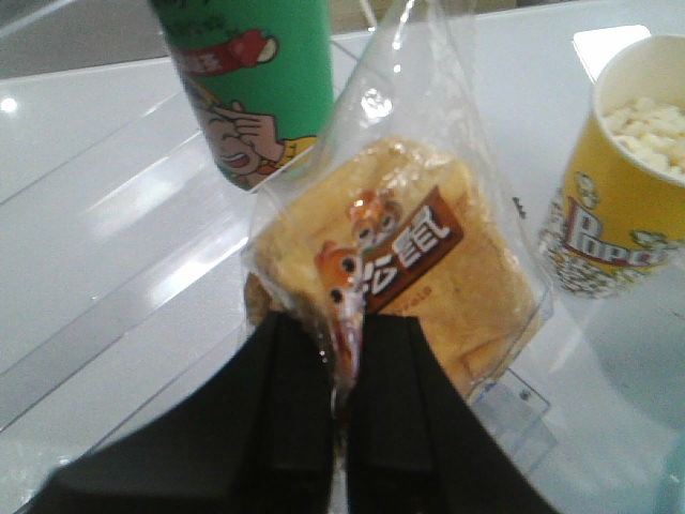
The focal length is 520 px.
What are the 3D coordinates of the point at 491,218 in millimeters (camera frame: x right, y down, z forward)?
(38, -4, 135)

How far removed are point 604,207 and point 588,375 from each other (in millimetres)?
148

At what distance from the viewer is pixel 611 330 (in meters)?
0.414

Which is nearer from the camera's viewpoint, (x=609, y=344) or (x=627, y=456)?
(x=627, y=456)

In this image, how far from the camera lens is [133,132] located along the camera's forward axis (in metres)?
0.547

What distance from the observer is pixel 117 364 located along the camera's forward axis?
421 millimetres

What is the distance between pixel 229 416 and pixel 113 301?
416mm

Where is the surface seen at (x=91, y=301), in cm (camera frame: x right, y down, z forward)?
(-21.5, 5.8, 45.0)

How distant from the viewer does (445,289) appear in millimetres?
130

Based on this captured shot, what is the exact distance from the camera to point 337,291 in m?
0.103

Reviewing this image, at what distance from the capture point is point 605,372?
398 mm

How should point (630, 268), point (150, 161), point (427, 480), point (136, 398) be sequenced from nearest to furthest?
point (427, 480), point (630, 268), point (136, 398), point (150, 161)

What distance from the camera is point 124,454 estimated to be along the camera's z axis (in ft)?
0.215

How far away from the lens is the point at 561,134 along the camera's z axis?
0.513 m

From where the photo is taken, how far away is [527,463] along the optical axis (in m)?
0.369

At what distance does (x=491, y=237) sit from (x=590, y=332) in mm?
330

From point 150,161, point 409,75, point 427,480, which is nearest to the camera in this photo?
point 427,480

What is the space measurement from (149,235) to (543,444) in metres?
0.368

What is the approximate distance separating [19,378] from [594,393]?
44.2 cm

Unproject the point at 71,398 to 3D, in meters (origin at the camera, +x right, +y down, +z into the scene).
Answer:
(-0.210, 0.128, 0.409)

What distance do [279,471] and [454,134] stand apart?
10.7 cm

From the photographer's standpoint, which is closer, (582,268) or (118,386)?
(582,268)

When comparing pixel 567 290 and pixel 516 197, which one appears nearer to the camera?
pixel 567 290
